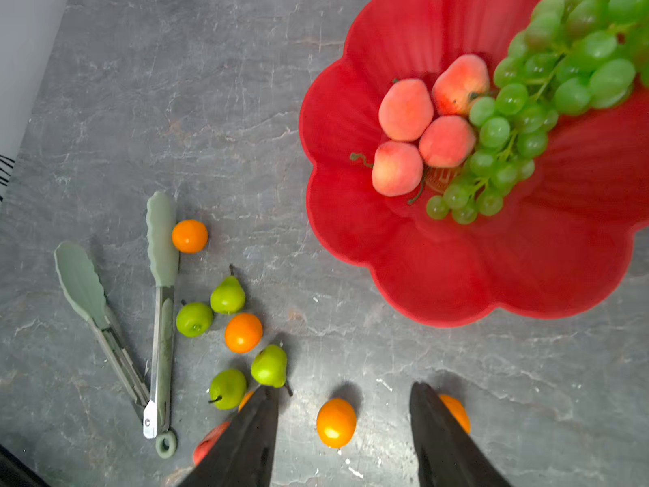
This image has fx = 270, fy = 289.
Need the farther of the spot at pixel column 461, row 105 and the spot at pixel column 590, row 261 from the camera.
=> The spot at pixel column 461, row 105, I'd say.
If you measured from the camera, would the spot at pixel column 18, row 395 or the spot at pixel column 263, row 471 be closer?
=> The spot at pixel column 263, row 471 is in front.
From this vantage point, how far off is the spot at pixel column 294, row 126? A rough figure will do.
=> Close to 29 centimetres.
